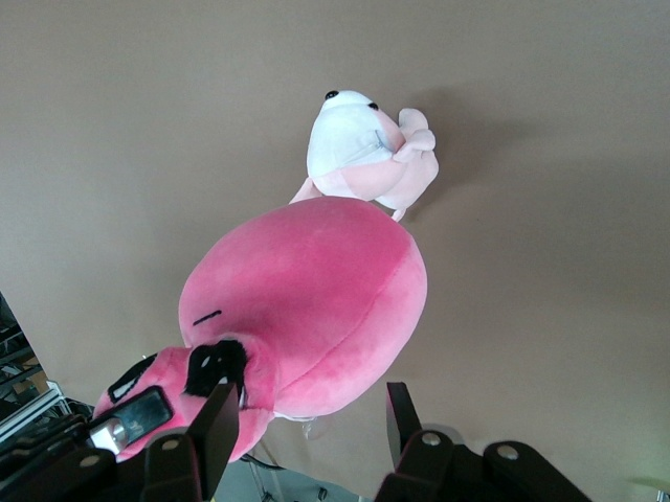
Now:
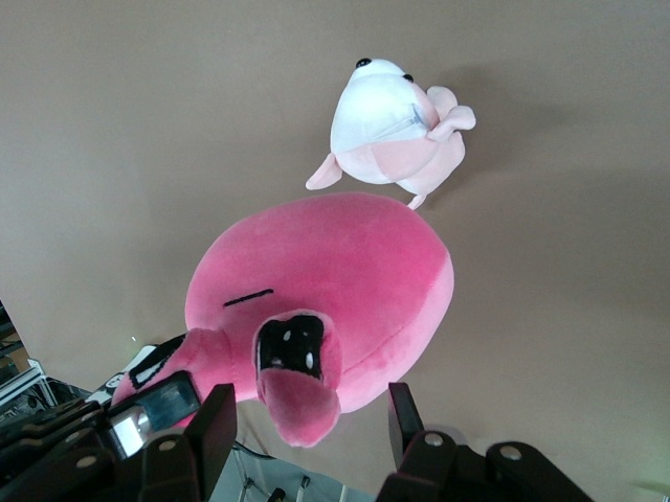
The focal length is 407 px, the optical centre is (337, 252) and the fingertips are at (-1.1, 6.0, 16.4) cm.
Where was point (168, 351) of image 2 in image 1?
[141, 369]
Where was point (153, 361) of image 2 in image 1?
[128, 378]
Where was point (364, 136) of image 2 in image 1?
[334, 162]
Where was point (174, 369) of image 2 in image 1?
[146, 385]
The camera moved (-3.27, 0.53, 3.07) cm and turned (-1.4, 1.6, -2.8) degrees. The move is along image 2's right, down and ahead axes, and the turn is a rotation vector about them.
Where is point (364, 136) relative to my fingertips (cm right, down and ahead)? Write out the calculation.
Same point in image 1: (334, 162)
Lens distortion: small
With the camera's turn undone = (334, 162) rotated by (1.4, -1.6, 2.8) degrees = (327, 151)
Disparity in x = 327 − 364 = -37 px
Pixels from centre = 327 − 337 = -10 px
Depth = (focal length × move right − pixels from centre × move ahead) / disparity = (407 × (-3.27) − (-10) × 3.07) / (-37) = (-1330.89 − (-30.7)) / (-37) = -1300.19 / (-37) = 35.1 cm
Right of the camera = (x − centre x) × depth / focal length = (364 − 337) × 35.1 / 407 = 2.3 cm
Down from the camera = (y − centre y) × depth / focal length = (136 − 252) × 35.1 / 407 = -10.0 cm
Offset = (right, down, depth) − fingertips = (2.3, -10.0, 35.1) − (-1.1, 6.0, 16.4) = (3.4, -16.0, 18.7) cm
If I closed now, would that point be between the fingertips? no
